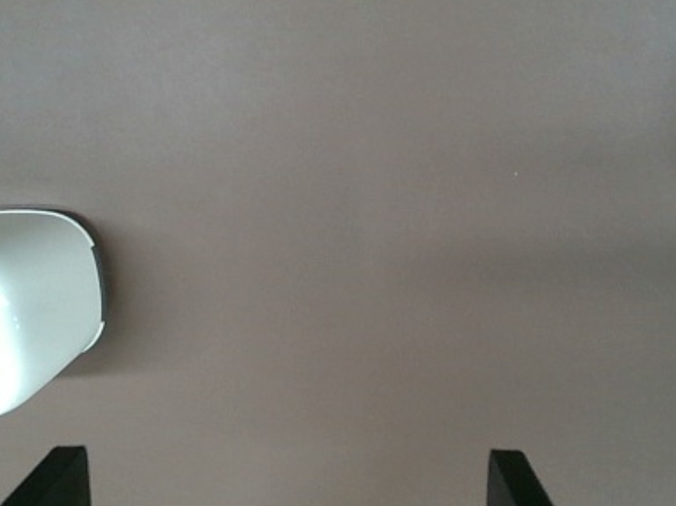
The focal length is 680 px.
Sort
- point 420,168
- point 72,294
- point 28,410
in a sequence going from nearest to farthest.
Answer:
point 72,294 → point 420,168 → point 28,410

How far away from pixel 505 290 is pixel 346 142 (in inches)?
7.54

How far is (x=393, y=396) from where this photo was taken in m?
0.625

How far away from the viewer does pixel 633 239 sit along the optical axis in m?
0.589

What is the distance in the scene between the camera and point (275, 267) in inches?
23.65

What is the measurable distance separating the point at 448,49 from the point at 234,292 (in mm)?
278

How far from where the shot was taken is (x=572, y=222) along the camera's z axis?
0.587m

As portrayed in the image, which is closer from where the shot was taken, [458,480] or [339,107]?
[339,107]

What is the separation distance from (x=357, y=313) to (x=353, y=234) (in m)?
0.072

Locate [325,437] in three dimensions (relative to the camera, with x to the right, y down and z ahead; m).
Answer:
(-0.012, 0.171, 0.635)

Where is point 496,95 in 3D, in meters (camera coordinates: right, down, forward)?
(0.133, -0.132, 0.564)

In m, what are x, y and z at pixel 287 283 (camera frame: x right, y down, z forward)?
(-0.045, 0.027, 0.604)

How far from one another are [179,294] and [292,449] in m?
0.181

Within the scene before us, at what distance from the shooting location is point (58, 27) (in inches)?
21.98

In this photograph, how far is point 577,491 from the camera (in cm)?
64.2

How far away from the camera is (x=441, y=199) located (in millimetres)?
584

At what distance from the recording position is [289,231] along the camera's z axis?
59.3 cm

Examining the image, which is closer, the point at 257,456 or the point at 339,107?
the point at 339,107

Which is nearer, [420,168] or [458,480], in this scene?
[420,168]

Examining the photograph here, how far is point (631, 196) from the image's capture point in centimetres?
58.1

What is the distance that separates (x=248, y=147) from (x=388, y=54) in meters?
0.141

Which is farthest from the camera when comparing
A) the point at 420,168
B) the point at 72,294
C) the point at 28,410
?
the point at 28,410

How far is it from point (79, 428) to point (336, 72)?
407mm
